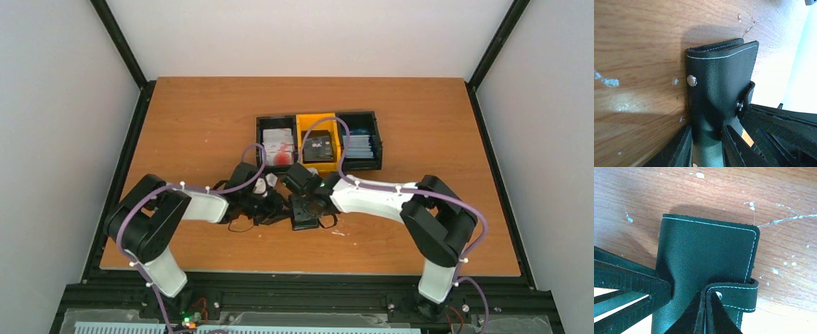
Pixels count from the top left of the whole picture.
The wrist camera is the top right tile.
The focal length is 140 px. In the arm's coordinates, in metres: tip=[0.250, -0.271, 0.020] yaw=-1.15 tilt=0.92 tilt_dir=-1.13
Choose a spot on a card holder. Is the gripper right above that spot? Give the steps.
Card holder: pixel (719, 90)
Going straight down, the gripper lands at: (706, 133)
Error right in the image ≈ 0.004 m
Error up in the image ≈ 0.034 m
Image right, in the arm's axes = (cos(yaw), sin(yaw)) = (cos(-1.15), sin(-1.15)) = (0.408, -0.913)
Image up, in the arm's axes = (-sin(yaw), cos(yaw)) = (0.913, 0.408)
Move = error right × image right + error up × image up = 0.004 × (0.408, -0.913) + 0.034 × (0.913, 0.408) = (0.033, 0.010) m
Target = tip + move = (0.250, -0.271) + (0.033, 0.010) = (0.283, -0.261) m
Distance to move = √(0.033² + 0.010²) = 0.034 m
Lined up (within 0.02 m)? 0.034 ≥ 0.02, so no
